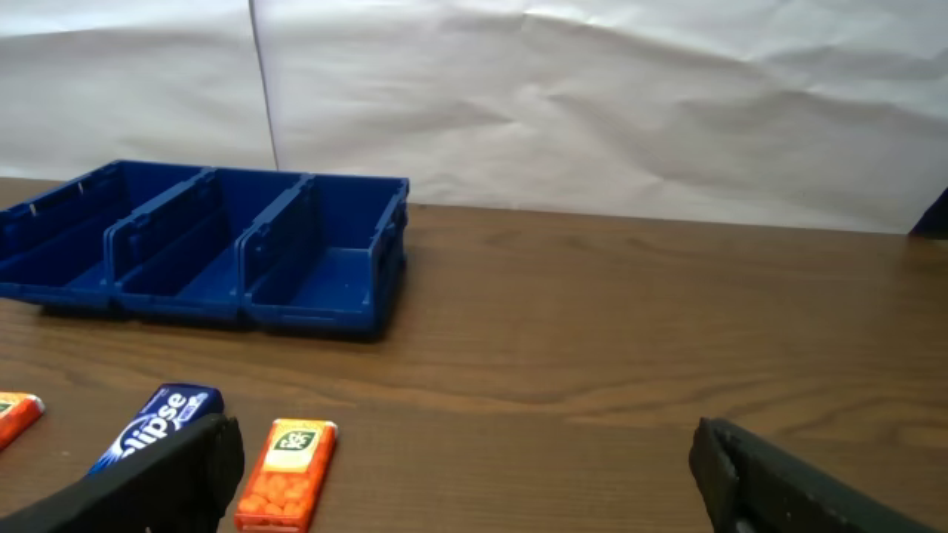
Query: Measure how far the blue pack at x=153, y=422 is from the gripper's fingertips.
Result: 256 millimetres
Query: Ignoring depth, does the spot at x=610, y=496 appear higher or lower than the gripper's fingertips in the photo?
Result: lower
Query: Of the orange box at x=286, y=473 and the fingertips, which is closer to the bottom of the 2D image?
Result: the orange box at x=286, y=473
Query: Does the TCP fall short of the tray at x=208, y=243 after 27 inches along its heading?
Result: no
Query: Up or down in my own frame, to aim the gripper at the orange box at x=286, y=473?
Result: down
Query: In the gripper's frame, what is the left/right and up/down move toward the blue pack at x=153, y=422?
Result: left by 182 millimetres; down by 131 millimetres
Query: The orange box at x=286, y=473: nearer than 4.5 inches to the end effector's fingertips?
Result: no
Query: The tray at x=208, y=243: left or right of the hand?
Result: left
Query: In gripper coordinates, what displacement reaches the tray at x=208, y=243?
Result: left by 259 millimetres; down by 122 millimetres; forward by 342 millimetres
